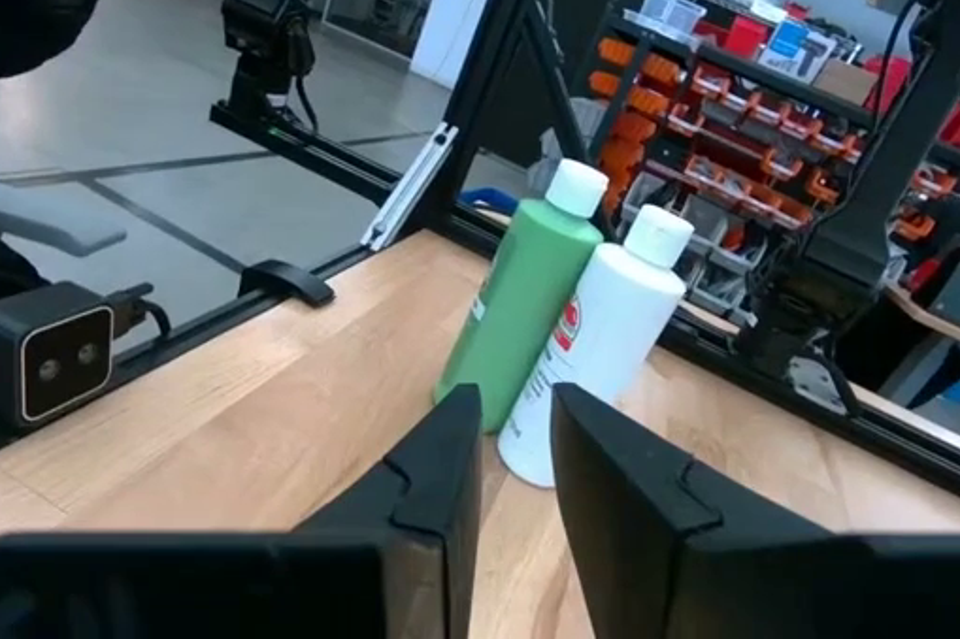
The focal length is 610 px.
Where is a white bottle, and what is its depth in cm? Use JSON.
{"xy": [628, 293], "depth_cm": 29.0}
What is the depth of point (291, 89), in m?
0.728
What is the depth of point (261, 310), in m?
0.397
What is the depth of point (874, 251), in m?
0.508
